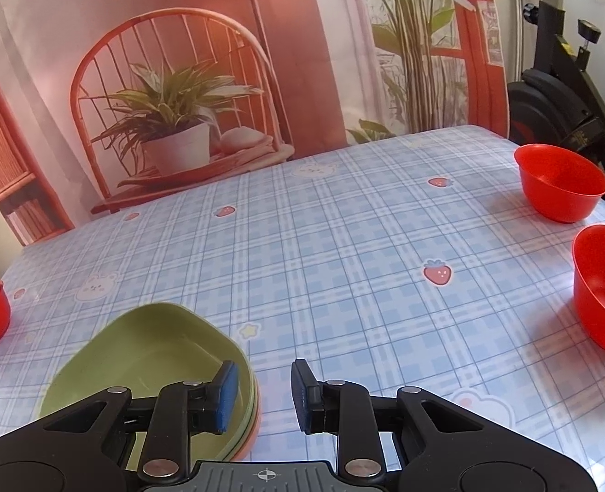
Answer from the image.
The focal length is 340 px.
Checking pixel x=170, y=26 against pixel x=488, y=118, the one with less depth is pixel x=170, y=26.
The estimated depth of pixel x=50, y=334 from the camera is 0.308 m.
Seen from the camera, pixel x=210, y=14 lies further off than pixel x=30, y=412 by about 0.283 m.
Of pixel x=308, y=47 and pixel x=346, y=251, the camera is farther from pixel x=308, y=47.
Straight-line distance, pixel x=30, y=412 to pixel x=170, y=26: 0.627 m.
